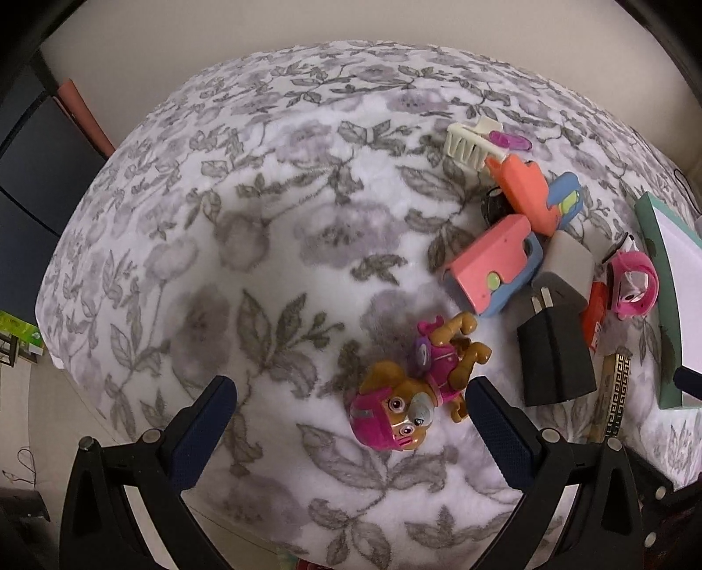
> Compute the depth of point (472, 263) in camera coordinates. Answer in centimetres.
13.5 centimetres.
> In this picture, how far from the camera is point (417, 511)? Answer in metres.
0.116 metres.
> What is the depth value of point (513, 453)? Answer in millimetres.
65 millimetres.
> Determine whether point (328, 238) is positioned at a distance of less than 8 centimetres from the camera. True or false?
False.
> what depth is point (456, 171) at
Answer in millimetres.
192 millimetres.
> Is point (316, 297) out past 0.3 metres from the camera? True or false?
False.
